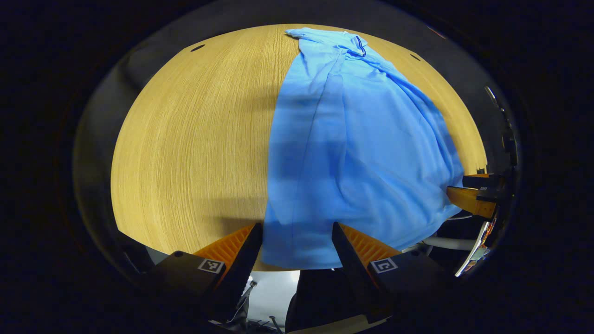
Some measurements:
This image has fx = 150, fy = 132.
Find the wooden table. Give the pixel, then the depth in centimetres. (194, 139), 15.7 cm
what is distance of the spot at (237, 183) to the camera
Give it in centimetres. 15.1 cm
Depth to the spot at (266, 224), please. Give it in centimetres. 14.6 cm
